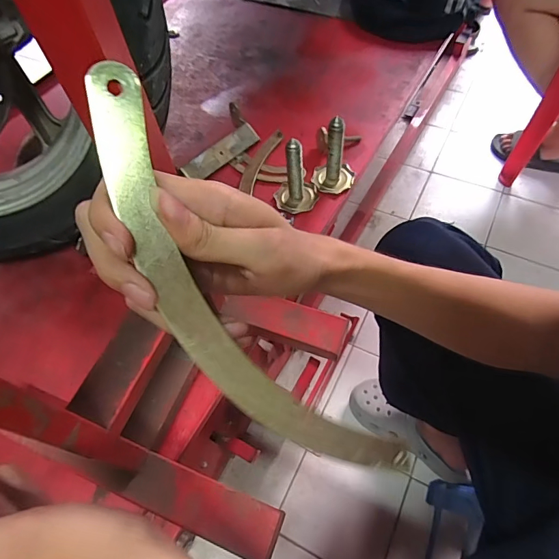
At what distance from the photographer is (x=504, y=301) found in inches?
12.14

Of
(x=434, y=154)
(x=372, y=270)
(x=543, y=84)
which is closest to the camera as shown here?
(x=372, y=270)

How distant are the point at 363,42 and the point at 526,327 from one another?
62.6 cm

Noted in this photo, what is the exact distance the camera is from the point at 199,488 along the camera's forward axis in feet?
1.09

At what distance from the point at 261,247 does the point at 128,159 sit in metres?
0.07

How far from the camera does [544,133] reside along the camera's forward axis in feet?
3.60

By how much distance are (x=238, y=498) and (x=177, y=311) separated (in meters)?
0.21

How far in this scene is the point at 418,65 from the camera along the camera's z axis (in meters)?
0.68

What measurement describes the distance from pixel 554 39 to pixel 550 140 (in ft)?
0.93

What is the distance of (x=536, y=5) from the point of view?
0.86 meters

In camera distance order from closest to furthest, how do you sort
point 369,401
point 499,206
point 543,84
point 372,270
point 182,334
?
point 182,334
point 372,270
point 369,401
point 543,84
point 499,206

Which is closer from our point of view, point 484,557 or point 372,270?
point 372,270

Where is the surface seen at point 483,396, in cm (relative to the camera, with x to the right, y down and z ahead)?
(22.6, 12.9, 45.3)

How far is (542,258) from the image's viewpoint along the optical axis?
1.03 meters

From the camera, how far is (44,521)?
6.53 inches

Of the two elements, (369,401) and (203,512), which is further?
(369,401)

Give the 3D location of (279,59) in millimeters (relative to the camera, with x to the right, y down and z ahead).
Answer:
(-1, -386, 719)

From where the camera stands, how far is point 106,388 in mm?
301

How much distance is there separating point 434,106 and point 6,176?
1.29 m

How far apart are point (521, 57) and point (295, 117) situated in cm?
69.1

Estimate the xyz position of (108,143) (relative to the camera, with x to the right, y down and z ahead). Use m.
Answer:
(-0.070, -0.056, 0.168)

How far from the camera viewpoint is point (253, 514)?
32.0 cm

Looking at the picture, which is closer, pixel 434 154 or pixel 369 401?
pixel 369 401
